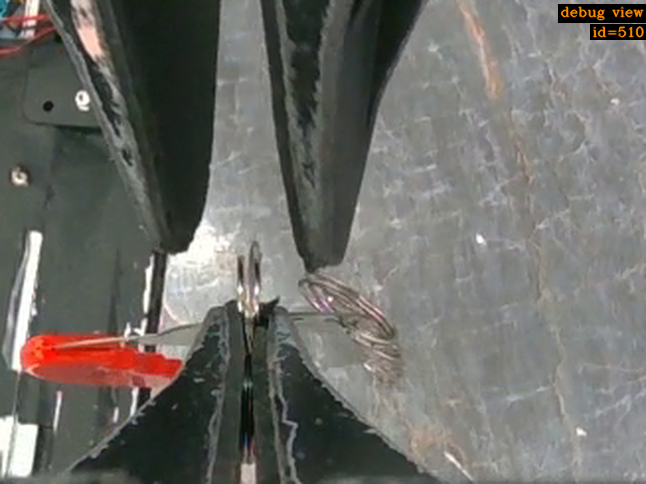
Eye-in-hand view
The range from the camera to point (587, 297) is 17.3 inches.
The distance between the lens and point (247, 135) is 17.9 inches.
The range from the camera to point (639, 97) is 18.3 inches.
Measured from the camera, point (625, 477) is 16.6 inches away.
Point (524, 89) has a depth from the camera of 18.3 inches.
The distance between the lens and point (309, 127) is 4.5 inches.
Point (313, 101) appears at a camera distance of 4.4 inches.
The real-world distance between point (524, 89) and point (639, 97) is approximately 2.4 inches.
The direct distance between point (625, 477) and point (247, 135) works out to 10.0 inches.
